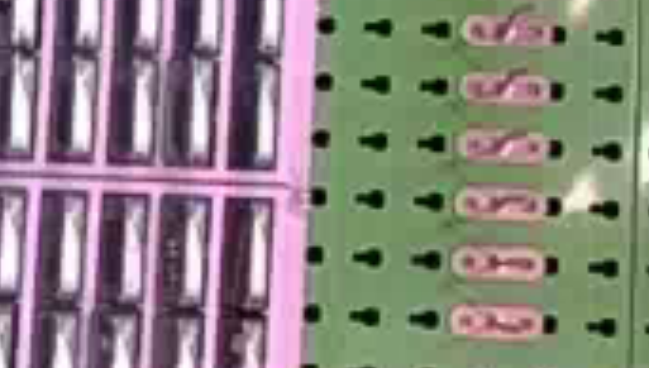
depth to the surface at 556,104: 0.69 m
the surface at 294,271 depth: 0.63 m
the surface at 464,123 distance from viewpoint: 0.70 m
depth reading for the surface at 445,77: 0.70 m
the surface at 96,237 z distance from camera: 0.56 m
